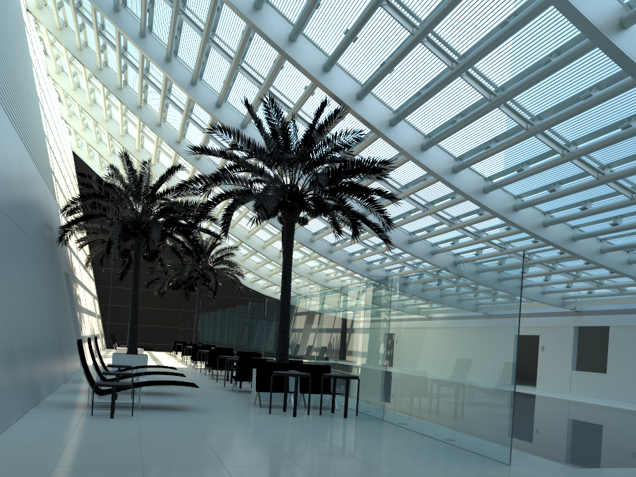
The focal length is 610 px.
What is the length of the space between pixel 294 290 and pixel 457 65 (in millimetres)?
27824

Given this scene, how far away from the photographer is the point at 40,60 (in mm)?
26889

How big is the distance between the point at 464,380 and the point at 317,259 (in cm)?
2167

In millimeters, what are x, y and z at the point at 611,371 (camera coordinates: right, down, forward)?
(10482, 4683, 21023)

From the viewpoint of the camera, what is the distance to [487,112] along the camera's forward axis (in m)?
12.5

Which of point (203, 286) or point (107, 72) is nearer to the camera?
point (107, 72)

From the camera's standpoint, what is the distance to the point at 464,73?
12073 mm

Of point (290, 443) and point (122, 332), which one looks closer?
point (290, 443)

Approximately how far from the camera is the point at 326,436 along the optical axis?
333 inches

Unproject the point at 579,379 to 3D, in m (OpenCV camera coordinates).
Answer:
(10.00, 5.32, 22.44)

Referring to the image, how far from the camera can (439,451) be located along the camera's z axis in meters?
7.77

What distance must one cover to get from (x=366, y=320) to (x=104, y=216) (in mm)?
10645

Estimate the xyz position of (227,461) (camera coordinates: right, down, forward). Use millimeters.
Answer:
(-992, 2412, 6357)

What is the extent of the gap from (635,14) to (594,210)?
5.98 metres

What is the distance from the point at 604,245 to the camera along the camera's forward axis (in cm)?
1623

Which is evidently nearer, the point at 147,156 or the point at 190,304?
the point at 147,156

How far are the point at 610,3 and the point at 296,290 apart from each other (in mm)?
30751

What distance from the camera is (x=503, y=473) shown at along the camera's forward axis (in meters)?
6.56

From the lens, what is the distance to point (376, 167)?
1324 cm

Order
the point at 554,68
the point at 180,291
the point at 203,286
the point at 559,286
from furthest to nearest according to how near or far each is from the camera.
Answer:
the point at 180,291 → the point at 203,286 → the point at 559,286 → the point at 554,68

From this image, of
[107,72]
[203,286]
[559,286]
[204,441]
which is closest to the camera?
[204,441]

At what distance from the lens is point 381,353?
35.9ft

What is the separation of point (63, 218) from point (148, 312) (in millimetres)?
19629
